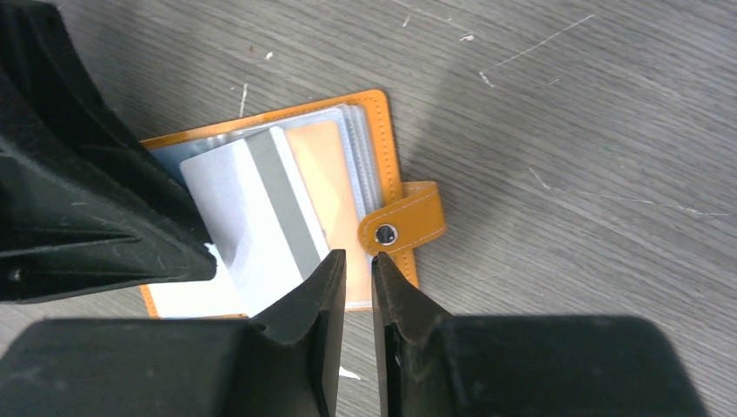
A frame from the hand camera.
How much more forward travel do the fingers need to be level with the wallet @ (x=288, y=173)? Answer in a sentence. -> Looking down the gripper's axis, the fingertips are behind the wallet @ (x=288, y=173) by 0.04 meters.
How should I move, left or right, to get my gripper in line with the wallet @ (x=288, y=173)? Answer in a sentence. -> The lateral correction needed for the wallet @ (x=288, y=173) is to the left.
